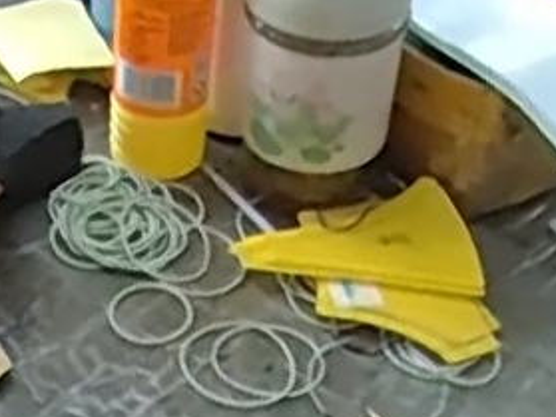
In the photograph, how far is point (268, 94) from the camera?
597mm

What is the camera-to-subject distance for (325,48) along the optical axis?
0.575 metres

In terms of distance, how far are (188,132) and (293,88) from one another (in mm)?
87

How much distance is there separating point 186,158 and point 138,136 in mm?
31

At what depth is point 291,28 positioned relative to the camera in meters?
0.563

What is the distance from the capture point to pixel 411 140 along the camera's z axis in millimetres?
646

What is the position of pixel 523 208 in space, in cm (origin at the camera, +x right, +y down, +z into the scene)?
(13.7, 0.0, 67.1)

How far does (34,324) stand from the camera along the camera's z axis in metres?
0.564

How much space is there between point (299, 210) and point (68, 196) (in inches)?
4.97

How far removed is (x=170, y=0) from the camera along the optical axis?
581mm

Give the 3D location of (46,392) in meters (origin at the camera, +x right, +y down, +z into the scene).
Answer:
(-0.107, 0.085, 0.533)

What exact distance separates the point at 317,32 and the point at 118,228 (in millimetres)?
148

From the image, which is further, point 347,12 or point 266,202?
point 266,202

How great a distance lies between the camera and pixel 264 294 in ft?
1.947

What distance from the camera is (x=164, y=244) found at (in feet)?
2.009

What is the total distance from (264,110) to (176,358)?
13.7 cm

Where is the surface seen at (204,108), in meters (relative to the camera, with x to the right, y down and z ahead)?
(-0.041, -0.055, 0.642)

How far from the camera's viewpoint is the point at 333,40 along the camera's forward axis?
572mm

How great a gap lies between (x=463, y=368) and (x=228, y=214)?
152 millimetres
